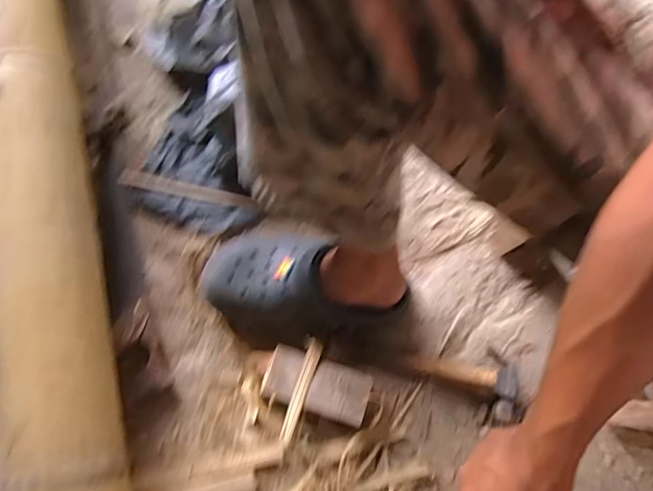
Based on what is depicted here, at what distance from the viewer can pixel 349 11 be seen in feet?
0.953

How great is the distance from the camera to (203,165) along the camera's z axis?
0.690 m

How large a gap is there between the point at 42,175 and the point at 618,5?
0.560 m

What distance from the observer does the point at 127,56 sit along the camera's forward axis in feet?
2.481

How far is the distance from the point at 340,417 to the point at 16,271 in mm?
397

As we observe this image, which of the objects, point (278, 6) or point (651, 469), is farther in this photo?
point (651, 469)

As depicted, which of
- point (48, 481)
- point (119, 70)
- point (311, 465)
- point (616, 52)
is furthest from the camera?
point (119, 70)

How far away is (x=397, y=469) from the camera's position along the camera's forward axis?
23.66 inches

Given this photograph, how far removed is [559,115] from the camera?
0.290 metres

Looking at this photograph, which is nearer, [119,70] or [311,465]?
[311,465]

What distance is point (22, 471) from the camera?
1.433 feet

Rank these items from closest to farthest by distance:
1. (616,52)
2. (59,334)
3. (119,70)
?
(616,52) < (59,334) < (119,70)

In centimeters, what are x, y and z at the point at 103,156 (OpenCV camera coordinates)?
(-32.2, -12.9, 69.3)

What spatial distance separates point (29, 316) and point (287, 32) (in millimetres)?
389

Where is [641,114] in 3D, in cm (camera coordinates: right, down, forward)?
(19.3, -8.0, 29.3)

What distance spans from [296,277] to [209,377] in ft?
0.558

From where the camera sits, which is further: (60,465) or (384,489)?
(384,489)

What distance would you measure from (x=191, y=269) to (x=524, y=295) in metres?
0.471

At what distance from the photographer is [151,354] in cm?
59.2

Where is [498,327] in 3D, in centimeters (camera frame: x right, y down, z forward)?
(23.8, 11.4, 66.4)

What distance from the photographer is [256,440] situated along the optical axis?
58.3 cm

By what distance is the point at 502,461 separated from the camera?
369 mm

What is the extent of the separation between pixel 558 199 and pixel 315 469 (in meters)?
0.420
